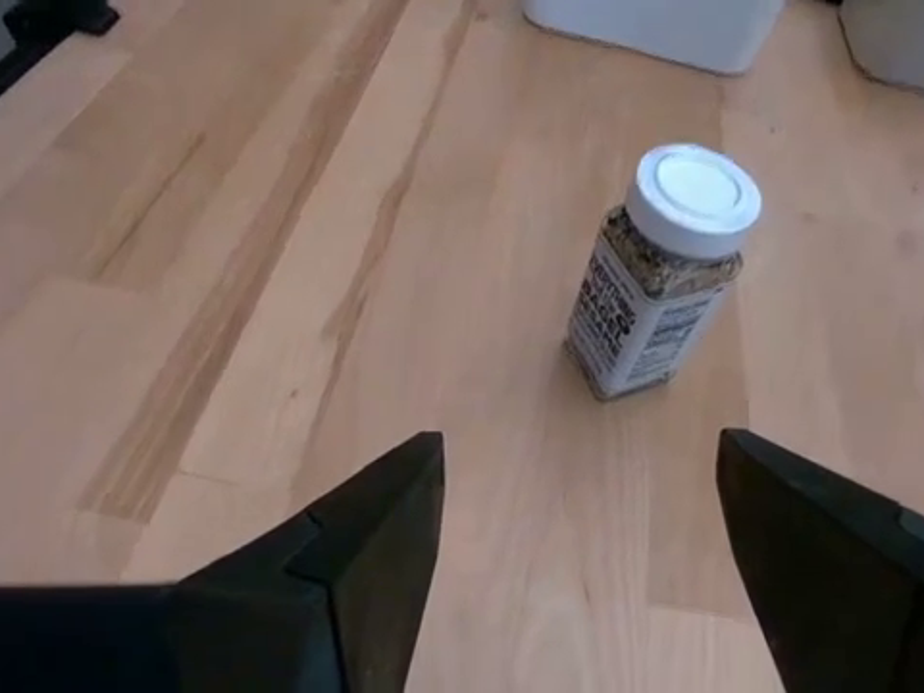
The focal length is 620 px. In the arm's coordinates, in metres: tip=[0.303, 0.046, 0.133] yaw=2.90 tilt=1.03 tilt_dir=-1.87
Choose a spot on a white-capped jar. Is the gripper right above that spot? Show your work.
White-capped jar: at (665, 258)
Going straight down, the gripper lands at: (507, 646)
Error right in the image: about 0.046 m
Error up in the image: about 0.107 m
Image right, in the arm's axes = (cos(yaw), sin(yaw)) = (cos(2.90), sin(2.90)) = (-0.971, 0.239)
Image up, in the arm's axes = (-sin(yaw), cos(yaw)) = (-0.239, -0.971)
Move = error right * image right + error up * image up = 0.046 * (-0.971, 0.239) + 0.107 * (-0.239, -0.971) = (-0.070, -0.093) m
New position = tip + move = (0.303, 0.046) + (-0.070, -0.093) = (0.233, -0.047) m
Distance to move = sqrt((-0.070)^2 + (-0.093)^2) = 0.116 m
Lined up (within 0.02 m)? 0.116 >= 0.02, so no
